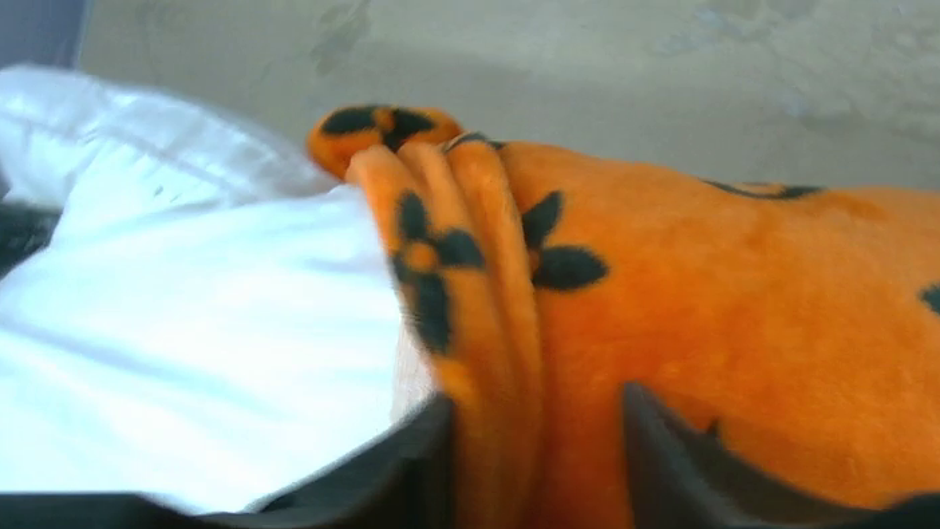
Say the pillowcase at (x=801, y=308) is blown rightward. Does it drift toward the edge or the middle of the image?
The edge
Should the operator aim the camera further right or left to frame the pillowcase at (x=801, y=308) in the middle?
Right
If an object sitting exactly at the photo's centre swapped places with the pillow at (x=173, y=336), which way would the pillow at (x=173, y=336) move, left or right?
Right
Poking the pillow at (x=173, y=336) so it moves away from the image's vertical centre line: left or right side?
Right
